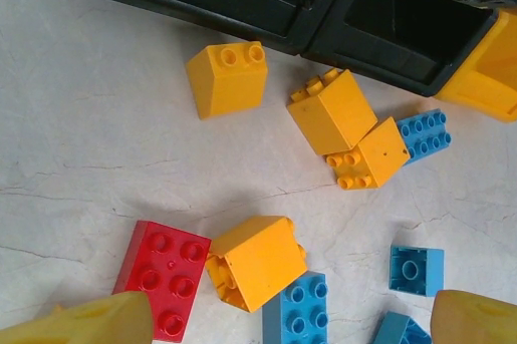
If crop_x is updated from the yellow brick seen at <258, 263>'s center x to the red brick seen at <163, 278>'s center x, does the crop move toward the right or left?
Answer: left
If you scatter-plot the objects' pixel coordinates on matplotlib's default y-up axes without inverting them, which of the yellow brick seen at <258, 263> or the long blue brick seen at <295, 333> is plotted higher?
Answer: the long blue brick
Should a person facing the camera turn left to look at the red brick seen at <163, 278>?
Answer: no
